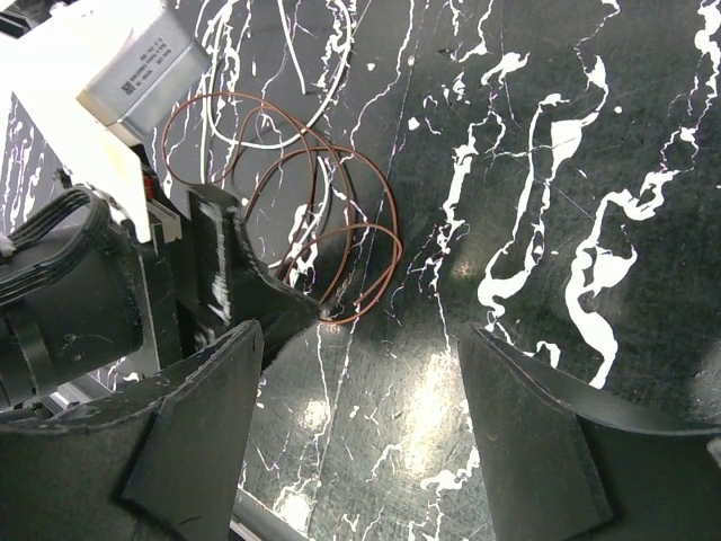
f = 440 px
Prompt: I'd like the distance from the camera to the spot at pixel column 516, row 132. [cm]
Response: Roughly 21.1 centimetres from the viewpoint.

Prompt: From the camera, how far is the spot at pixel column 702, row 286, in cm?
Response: Estimated at 16.9 centimetres.

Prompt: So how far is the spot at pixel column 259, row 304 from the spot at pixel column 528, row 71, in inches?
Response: Close to 6.6 inches.

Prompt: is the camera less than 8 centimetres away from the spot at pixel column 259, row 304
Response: no

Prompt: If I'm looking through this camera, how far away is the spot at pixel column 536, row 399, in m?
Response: 0.083 metres.

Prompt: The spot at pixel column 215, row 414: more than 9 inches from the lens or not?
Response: no

